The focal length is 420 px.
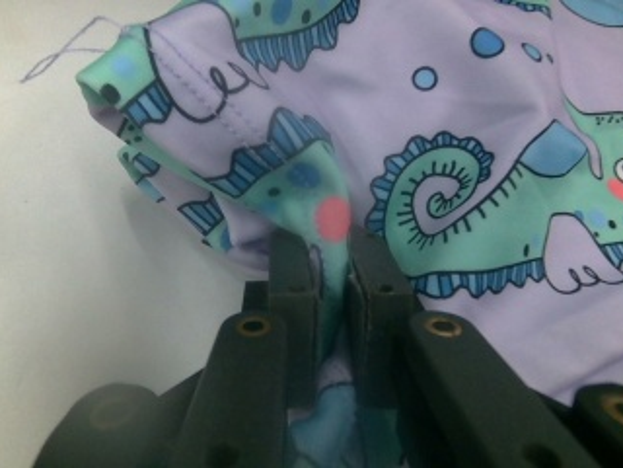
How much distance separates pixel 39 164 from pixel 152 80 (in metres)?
0.083

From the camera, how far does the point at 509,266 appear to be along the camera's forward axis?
108 mm

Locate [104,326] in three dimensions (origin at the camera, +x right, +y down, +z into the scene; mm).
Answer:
(-60, 27, 119)

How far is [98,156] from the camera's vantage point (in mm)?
137

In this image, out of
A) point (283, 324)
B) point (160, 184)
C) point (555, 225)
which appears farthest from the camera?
point (555, 225)

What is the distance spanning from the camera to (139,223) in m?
0.132

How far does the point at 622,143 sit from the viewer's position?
135mm

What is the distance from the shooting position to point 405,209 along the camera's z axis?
9.5 centimetres

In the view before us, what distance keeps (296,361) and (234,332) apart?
0.016 meters

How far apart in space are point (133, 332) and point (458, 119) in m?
0.104

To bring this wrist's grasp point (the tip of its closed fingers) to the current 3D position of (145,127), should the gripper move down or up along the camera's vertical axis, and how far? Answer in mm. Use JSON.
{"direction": "up", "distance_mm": 26}

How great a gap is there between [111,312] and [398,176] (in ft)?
0.294

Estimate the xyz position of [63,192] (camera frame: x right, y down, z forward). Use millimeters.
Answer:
(-80, -13, 130)

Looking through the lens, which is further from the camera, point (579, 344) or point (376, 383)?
point (579, 344)

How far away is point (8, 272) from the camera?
11.9 cm

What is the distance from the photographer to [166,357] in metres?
0.120

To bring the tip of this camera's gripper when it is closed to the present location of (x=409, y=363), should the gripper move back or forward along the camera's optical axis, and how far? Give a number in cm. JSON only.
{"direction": "back", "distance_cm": 4.2}

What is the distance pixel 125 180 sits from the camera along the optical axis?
0.445ft

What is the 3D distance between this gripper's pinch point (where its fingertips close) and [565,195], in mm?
71

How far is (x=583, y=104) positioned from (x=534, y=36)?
0.088 feet

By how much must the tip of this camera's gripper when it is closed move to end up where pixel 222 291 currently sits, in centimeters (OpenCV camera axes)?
(-2.9, 1.1, 1.7)

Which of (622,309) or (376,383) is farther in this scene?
(622,309)

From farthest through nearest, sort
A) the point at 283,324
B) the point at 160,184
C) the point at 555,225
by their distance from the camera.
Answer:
the point at 555,225
the point at 160,184
the point at 283,324

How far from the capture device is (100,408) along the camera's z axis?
0.179 feet

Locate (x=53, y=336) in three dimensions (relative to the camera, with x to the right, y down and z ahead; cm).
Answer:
(-7.4, 2.9, 11.6)

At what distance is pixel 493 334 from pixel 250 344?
6.2cm

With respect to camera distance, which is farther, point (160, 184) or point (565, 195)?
point (565, 195)
